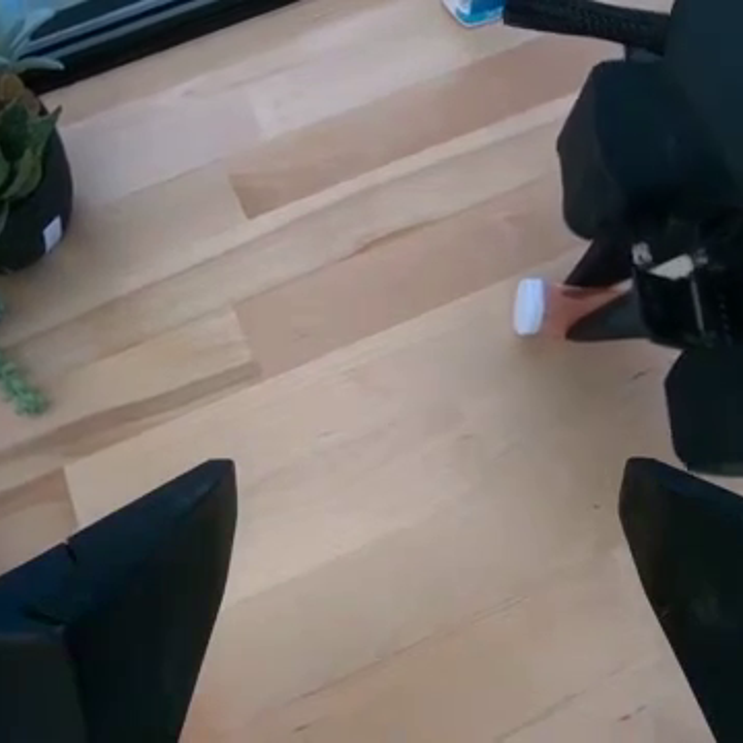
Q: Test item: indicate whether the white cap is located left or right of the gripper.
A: The white cap lies to the gripper's right.
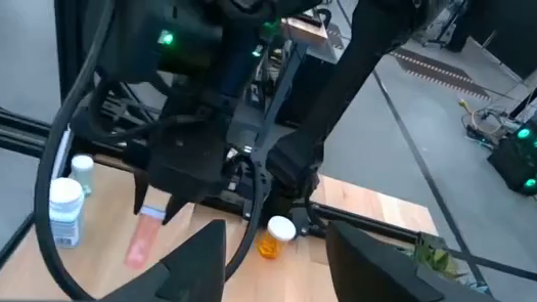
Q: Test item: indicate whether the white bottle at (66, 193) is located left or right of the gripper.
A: The white bottle at (66, 193) lies to the gripper's left.
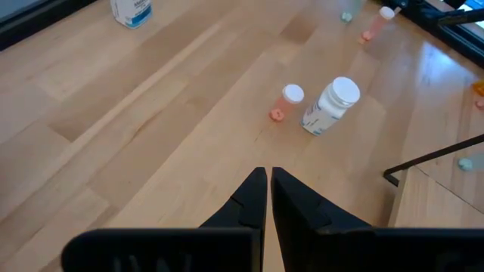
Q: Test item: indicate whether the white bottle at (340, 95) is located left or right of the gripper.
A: The white bottle at (340, 95) lies to the gripper's right.
